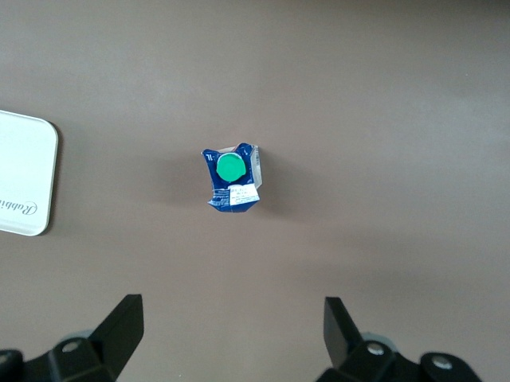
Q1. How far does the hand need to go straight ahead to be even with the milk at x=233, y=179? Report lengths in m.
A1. approx. 0.20 metres

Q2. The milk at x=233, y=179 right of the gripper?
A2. no

